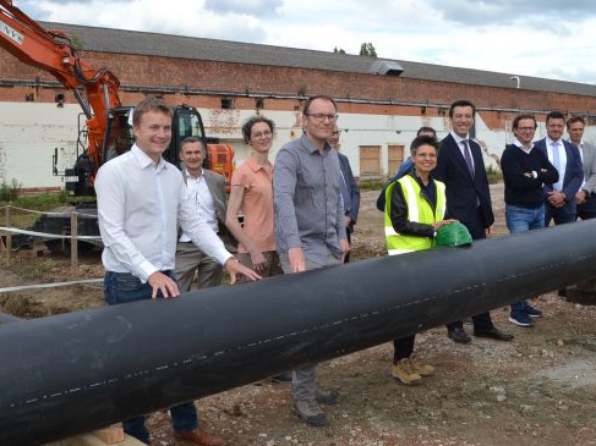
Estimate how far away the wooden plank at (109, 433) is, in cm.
267.6
